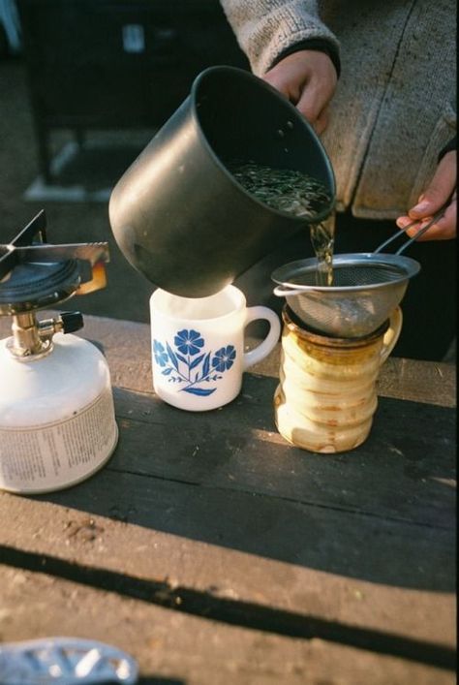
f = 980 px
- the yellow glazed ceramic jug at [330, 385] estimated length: 13.4 cm
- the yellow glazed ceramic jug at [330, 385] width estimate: 8.3 cm
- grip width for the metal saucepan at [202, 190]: 12.0 cm
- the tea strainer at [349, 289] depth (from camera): 70.3 cm
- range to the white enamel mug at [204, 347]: 79.5 cm
